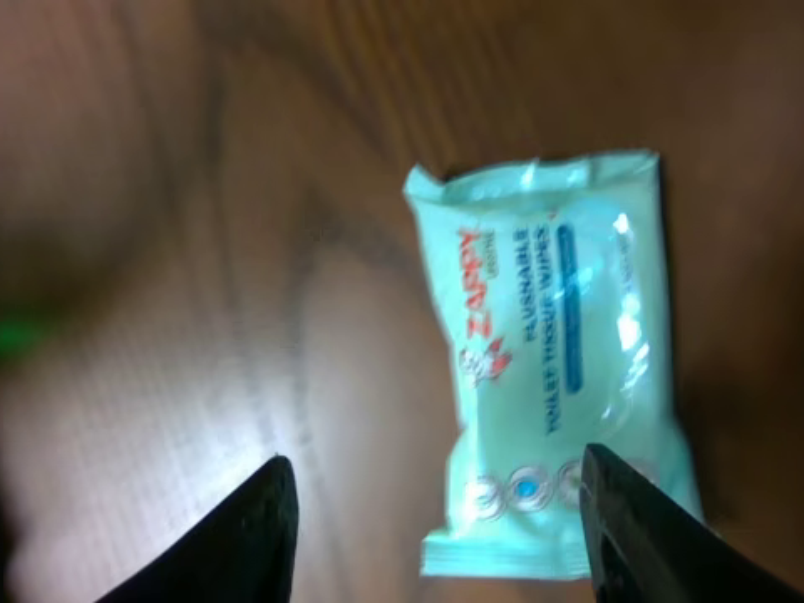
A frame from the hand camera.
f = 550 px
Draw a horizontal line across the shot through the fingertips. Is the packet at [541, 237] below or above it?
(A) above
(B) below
A
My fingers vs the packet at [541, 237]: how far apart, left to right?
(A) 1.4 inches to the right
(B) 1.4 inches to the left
A
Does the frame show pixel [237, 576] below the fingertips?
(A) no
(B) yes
B
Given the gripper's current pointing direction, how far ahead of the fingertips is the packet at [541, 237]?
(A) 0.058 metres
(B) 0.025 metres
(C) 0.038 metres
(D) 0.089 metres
D
